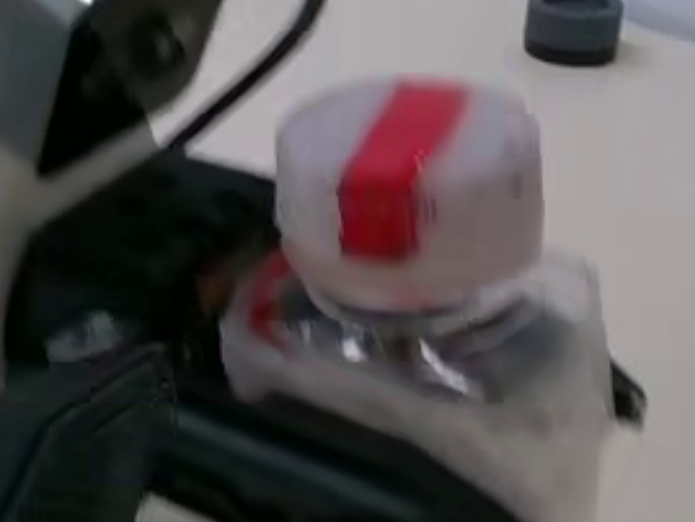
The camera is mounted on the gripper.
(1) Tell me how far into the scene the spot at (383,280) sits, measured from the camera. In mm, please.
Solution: 135 mm
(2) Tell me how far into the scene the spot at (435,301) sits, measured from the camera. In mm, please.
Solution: 137 mm
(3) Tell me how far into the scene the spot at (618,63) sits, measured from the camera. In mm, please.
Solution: 690 mm
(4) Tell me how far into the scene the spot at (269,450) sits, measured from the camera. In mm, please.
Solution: 150 mm
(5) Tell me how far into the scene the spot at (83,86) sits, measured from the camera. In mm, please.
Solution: 162 mm
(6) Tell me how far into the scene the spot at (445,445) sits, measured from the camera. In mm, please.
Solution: 140 mm
